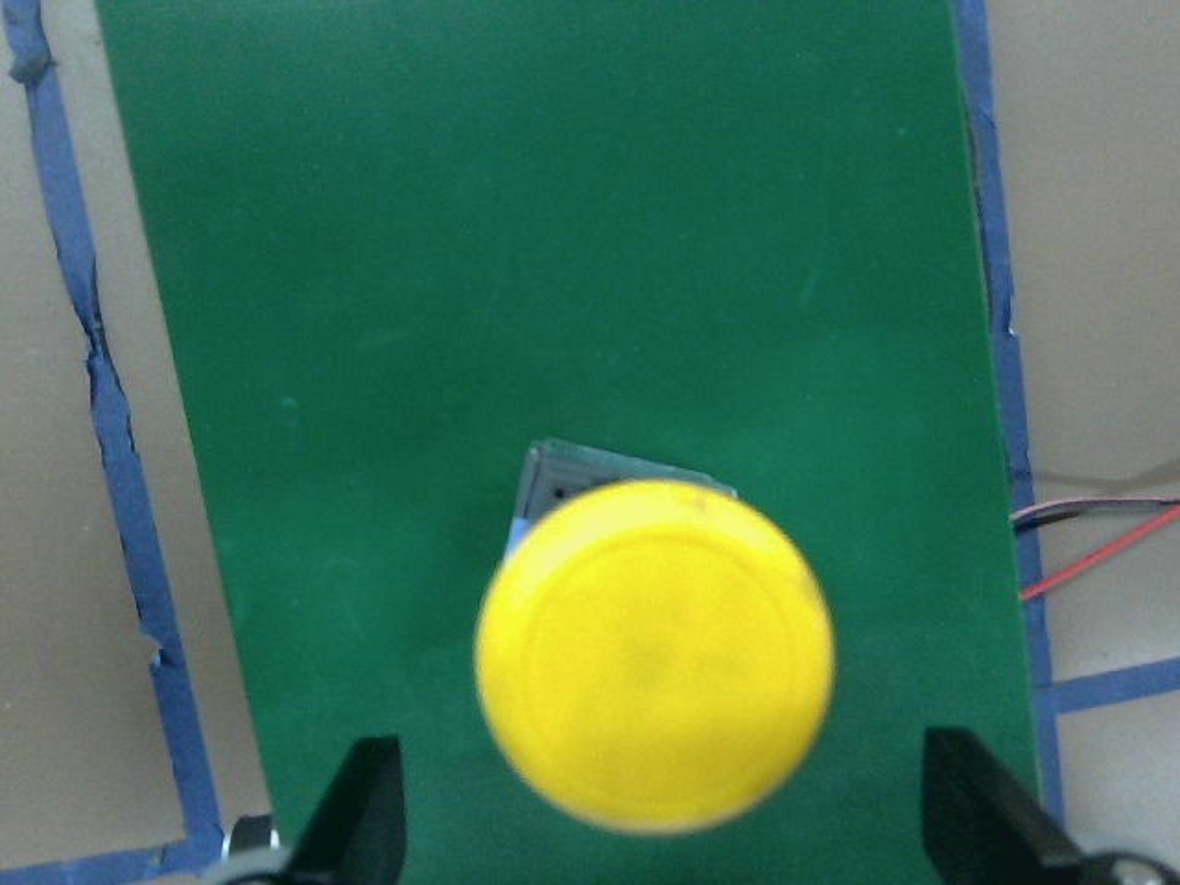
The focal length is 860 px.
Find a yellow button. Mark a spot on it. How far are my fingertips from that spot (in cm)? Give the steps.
Where the fingertips would meet: at (656, 751), depth ≈ 16.0 cm
Yellow button: at (653, 635), depth ≈ 12.8 cm
Ahead = object depth - fingertip depth = 12.8 - 16.0 = -3.2 cm
Right of the fingertips ≈ -0.3 cm
Down from the fingertips ≈ -2.9 cm
Straight-line distance = sqrt(ahead^2 + right^2 + down^2) = sqrt((-3.2)^2 + (-0.3)^2 + (-2.9)^2) = 4.3 cm
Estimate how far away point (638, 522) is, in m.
0.128
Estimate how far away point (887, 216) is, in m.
0.159
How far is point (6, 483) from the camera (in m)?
0.228
